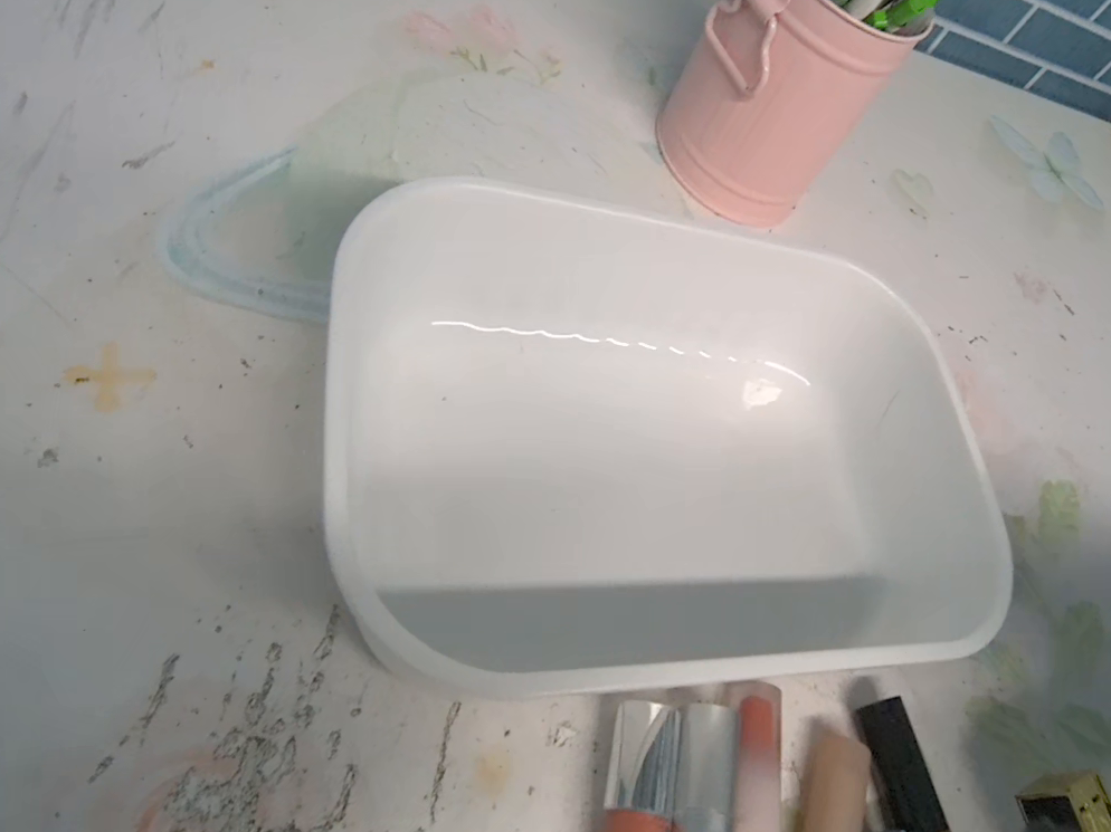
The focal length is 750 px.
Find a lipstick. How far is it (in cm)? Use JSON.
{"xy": [882, 720], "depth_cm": 29.4}
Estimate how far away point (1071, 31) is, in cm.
65.9
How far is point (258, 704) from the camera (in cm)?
22.1
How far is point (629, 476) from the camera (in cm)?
30.8
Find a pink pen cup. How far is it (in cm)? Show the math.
Location: (786, 74)
Endpoints: (704, 20), (852, 131)
Size in the image = √((852 - 704)² + (131 - 20)²) = 185 px
Real size ≈ 8.7 cm
Distance from the camera = focal length · real size / size in the image = 750 · 8.7 / 185 = 35.3 cm
